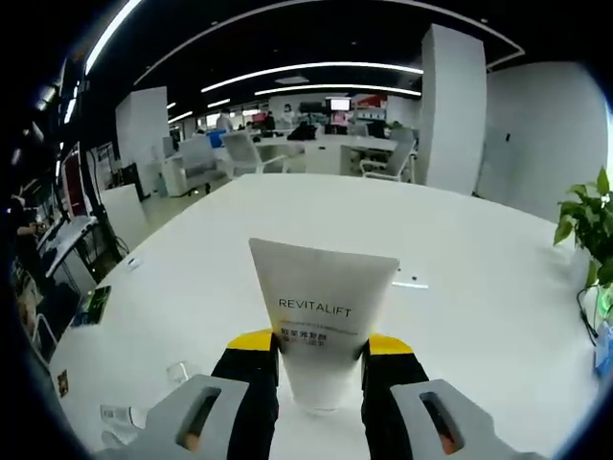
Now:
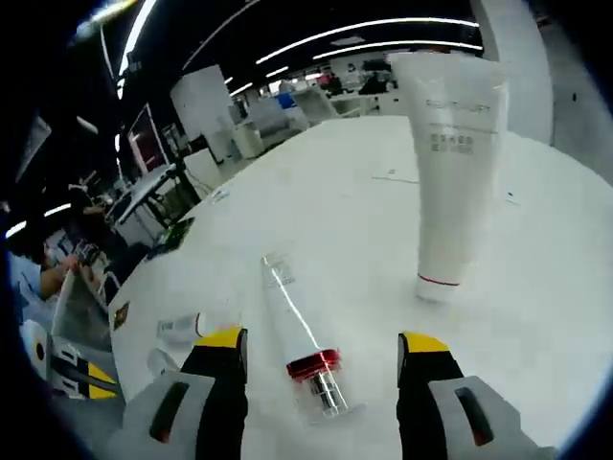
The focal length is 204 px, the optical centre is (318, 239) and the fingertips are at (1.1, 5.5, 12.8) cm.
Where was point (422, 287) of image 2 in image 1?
[307, 408]
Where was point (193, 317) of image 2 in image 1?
[127, 410]
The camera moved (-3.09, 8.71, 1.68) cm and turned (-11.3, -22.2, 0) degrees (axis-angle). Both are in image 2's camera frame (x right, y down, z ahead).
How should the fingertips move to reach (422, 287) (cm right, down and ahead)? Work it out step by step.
Same point in image 1: (307, 408)
Lens distortion: too large to triangulate
Estimated depth ≈ 14.8 cm
Right of the camera ≈ 8.5 cm
Down from the camera ≈ 4.0 cm
From the fingertips = (right, down, depth) − fingertips = (8.5, 4.0, 14.8) − (1.1, 5.5, 12.8) = (7.4, -1.5, 2.0) cm
Is that point where the fingertips would close? no
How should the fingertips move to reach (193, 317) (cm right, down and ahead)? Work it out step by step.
Same point in image 1: (127, 410)
Lens distortion: too large to triangulate
Estimated depth ≈ 17.3 cm
Right of the camera ≈ -13.1 cm
Down from the camera ≈ 8.2 cm
From the fingertips = (right, down, depth) − fingertips = (-13.1, 8.2, 17.3) − (1.1, 5.5, 12.8) = (-14.2, 2.7, 4.5) cm
Is that point where the fingertips would close? no
